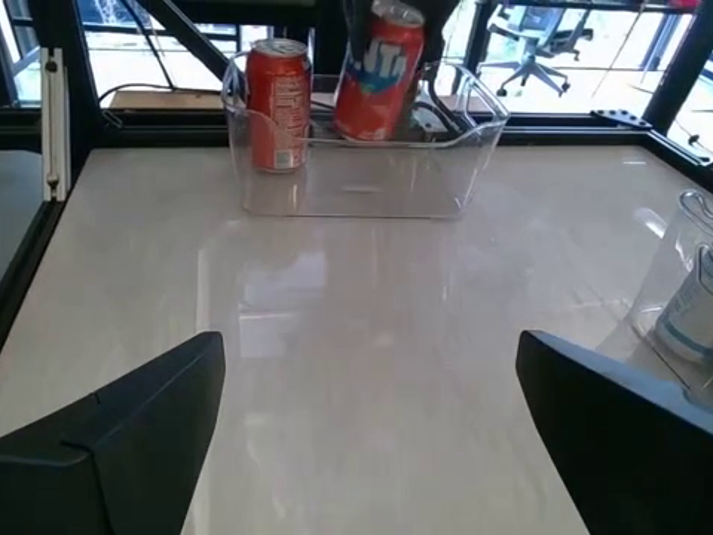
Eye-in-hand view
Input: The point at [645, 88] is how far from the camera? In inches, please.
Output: The camera is 127.8 in from the point at [645, 88].
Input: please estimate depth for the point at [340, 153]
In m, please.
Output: Roughly 0.434 m from the viewpoint.
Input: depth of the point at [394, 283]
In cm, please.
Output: Depth: 40.6 cm.
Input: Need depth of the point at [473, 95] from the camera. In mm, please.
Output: Close to 517 mm.
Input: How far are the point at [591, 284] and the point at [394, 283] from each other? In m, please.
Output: Around 0.177 m.
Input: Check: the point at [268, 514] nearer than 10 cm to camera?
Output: no
